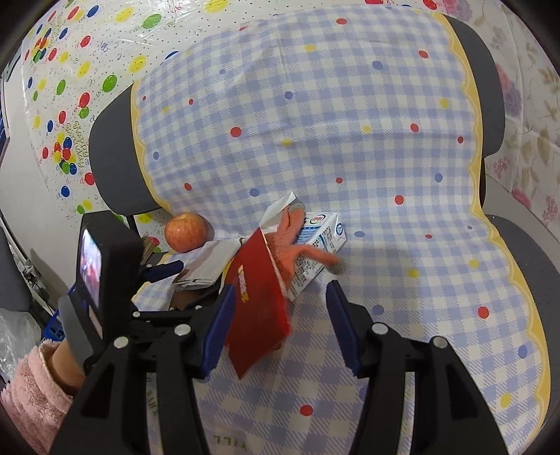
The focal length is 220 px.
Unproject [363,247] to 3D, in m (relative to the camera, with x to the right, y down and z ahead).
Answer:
(0.106, 0.014, 0.258)

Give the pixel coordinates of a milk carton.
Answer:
(322, 242)

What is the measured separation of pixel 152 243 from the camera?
1.355 ft

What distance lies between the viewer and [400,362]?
0.055 meters

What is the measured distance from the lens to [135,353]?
2.37 inches

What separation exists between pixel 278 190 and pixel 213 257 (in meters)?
0.137

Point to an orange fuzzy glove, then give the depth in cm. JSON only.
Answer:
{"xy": [298, 249], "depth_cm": 18.7}

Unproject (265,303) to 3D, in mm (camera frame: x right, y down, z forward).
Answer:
(-10, 50, 153)

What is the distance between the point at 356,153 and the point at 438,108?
14.9 centimetres

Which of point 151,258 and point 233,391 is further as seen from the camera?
point 151,258

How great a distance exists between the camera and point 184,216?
366 mm

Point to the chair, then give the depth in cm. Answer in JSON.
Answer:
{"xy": [112, 168], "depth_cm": 34.1}

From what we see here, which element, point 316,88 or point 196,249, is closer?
point 316,88

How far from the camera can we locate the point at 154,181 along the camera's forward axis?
1.111 ft

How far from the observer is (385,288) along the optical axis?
201 mm

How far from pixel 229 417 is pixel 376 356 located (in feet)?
0.456

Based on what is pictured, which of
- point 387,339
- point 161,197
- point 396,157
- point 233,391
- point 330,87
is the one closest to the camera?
point 387,339

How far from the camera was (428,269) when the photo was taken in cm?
20.3

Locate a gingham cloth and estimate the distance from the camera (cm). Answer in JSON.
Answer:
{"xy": [350, 140], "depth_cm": 26.0}

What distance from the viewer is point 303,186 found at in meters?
0.316

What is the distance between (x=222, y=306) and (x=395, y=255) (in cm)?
21.7
